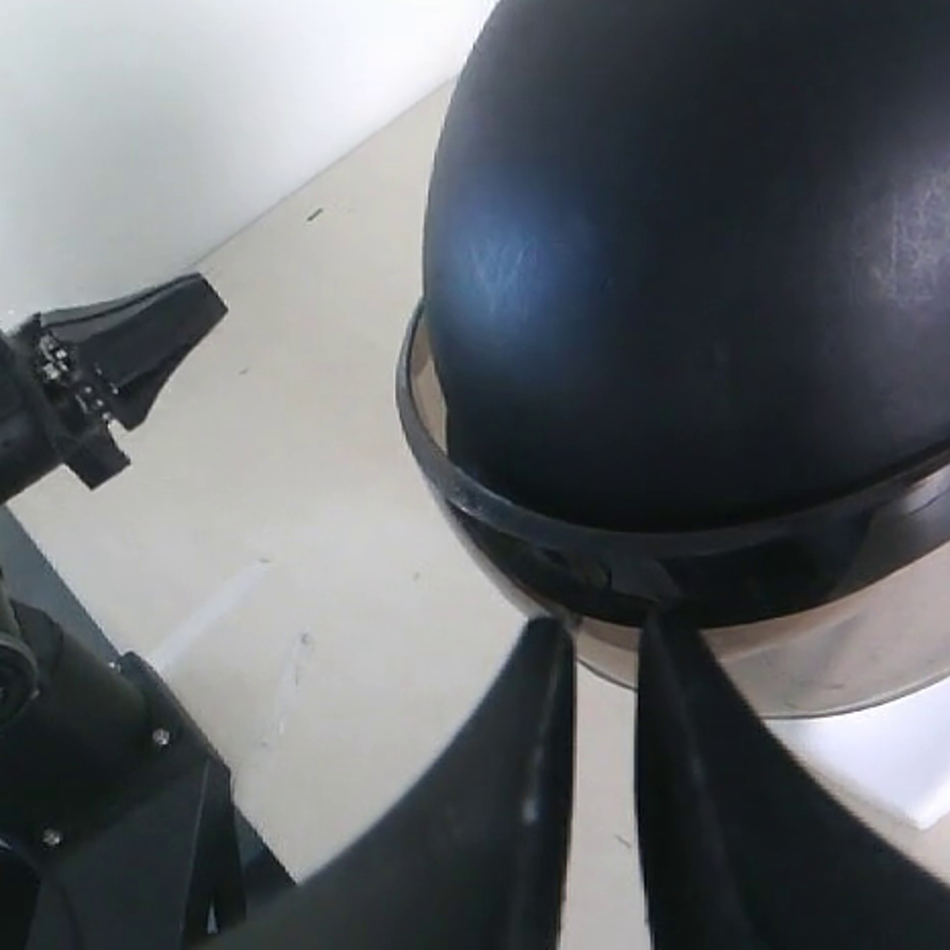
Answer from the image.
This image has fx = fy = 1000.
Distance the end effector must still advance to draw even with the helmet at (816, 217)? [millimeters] 120
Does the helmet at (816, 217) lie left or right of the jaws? right
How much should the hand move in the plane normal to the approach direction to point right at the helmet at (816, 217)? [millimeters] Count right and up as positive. 47, 35
